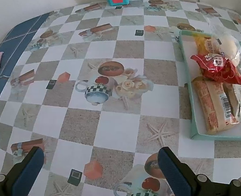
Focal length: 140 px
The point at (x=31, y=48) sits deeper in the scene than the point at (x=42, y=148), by 161mm.
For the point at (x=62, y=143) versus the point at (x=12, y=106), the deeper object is the point at (x=12, y=106).
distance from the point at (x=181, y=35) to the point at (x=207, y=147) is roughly 238mm
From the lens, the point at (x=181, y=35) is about 286mm away.
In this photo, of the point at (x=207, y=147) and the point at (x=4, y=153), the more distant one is the point at (x=4, y=153).
